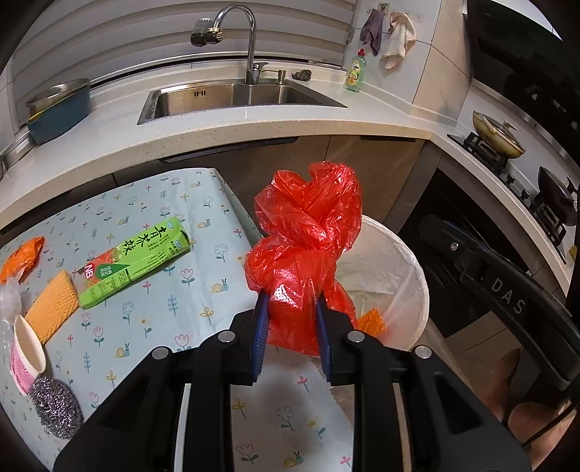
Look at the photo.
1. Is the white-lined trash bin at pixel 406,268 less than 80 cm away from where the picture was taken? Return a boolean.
true
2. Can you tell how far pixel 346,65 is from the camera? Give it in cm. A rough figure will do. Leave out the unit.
92
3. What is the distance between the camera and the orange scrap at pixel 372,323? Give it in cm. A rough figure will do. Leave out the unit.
35
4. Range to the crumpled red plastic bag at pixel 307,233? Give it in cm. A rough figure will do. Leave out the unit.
14
